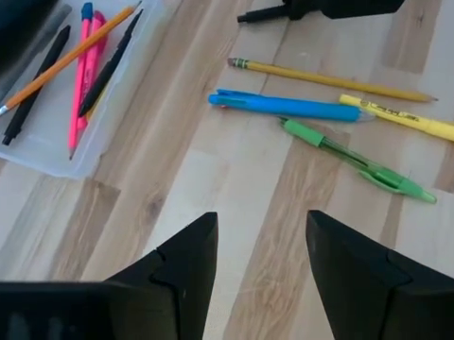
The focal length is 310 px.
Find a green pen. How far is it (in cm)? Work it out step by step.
Pixel: (357, 162)
Edge pixels: (282, 124), (431, 202)
Span in pixels = √((431 − 282)² + (202 − 124)²) = 168 px
Actual span ≈ 13.5 cm
Depth = focal length × actual span ÷ span in pixels = 310 × 13.5 ÷ 168 = 24.9 cm
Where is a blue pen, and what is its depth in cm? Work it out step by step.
Pixel: (286, 107)
Edge pixels: (209, 97), (371, 116)
Span in pixels = √((371 − 209)² + (116 − 97)²) = 163 px
Actual span ≈ 14.5 cm
Depth = focal length × actual span ÷ span in pixels = 310 × 14.5 ÷ 163 = 27.6 cm
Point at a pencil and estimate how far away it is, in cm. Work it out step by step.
Pixel: (328, 80)
Edge pixels: (228, 61), (435, 100)
Span in pixels = √((435 − 228)² + (100 − 61)²) = 211 px
Actual span ≈ 19.0 cm
Depth = focal length × actual span ÷ span in pixels = 310 × 19.0 ÷ 211 = 27.9 cm
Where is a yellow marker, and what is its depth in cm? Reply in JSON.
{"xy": [427, 125], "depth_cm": 25.1}
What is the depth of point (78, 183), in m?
0.290
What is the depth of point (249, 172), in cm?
26.9
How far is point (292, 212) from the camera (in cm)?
25.4
